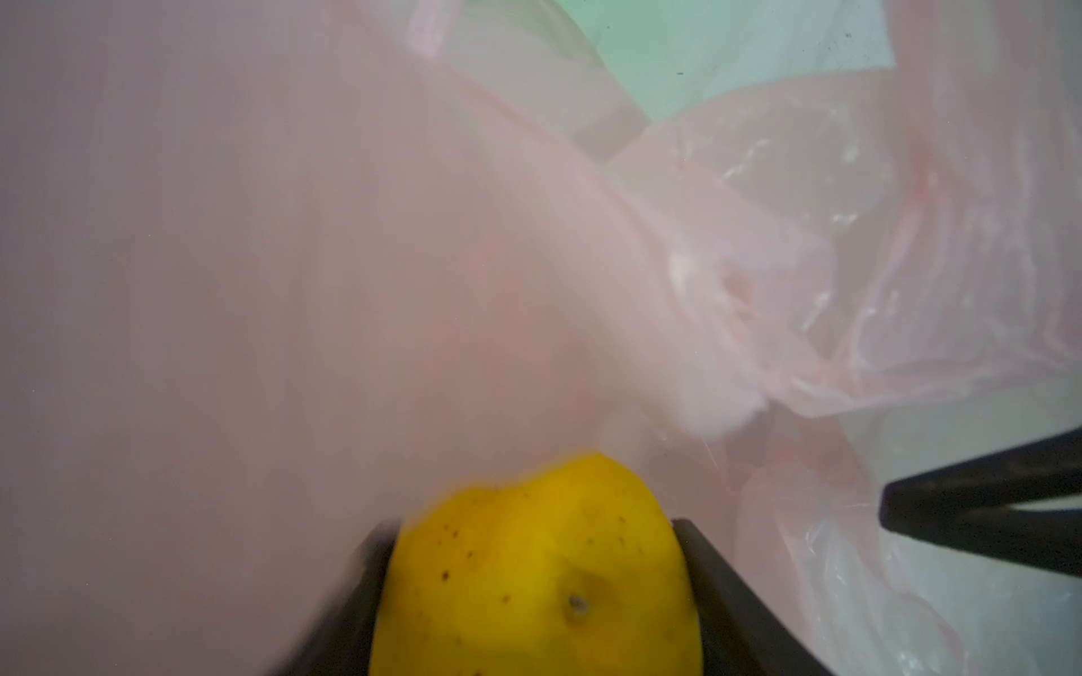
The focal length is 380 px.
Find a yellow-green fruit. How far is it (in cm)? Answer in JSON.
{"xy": [539, 576], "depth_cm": 6.8}
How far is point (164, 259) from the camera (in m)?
0.156
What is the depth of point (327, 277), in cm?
16.4
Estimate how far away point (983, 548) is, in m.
0.087
